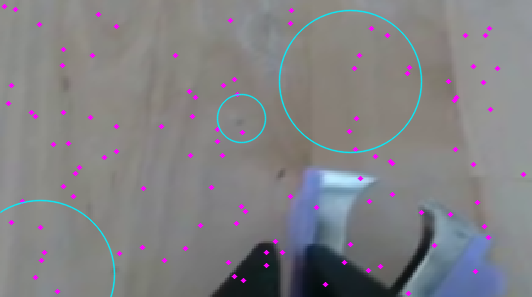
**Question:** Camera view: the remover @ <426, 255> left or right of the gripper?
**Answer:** right

